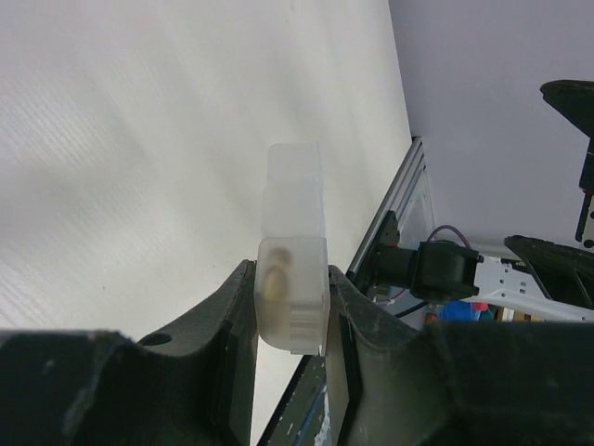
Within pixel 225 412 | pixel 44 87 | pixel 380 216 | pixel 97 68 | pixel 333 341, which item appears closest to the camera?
pixel 225 412

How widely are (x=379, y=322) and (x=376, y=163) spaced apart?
1.701ft

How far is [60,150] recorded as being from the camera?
20.5 cm

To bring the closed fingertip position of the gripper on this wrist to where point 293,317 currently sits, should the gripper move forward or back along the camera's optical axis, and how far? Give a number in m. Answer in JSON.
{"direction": "back", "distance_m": 0.037}

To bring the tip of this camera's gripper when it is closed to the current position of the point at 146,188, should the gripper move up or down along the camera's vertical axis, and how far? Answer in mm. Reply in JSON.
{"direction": "up", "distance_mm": 44}

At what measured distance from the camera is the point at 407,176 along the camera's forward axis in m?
0.706

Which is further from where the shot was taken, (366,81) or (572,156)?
(572,156)

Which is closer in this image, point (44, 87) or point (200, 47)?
point (44, 87)

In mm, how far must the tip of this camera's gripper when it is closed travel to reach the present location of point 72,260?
147

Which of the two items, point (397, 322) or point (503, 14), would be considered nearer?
point (397, 322)

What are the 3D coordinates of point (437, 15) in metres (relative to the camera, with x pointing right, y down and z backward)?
(0.226, -0.339, -0.584)

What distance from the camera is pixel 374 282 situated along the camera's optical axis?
22.81 inches

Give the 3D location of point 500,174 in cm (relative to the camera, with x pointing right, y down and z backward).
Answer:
(40.7, -10.2, -72.6)

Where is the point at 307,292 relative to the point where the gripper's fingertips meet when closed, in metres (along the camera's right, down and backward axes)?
(0.006, 0.002, 0.038)

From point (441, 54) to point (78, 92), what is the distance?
0.599 metres

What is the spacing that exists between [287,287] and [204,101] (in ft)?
0.724

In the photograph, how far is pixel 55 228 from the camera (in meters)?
0.206

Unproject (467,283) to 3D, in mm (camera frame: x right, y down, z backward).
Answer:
(230, 80, -492)

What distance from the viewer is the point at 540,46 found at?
0.550 meters

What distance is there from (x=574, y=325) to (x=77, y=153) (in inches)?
9.55

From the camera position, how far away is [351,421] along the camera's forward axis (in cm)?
7.1

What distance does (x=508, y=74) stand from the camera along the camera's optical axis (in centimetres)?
59.6

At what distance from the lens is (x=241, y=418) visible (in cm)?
8.9

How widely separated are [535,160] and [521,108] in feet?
0.366

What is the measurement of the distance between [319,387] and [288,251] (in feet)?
1.377

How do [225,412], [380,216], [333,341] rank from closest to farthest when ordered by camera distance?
[225,412]
[333,341]
[380,216]

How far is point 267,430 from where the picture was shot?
0.399m
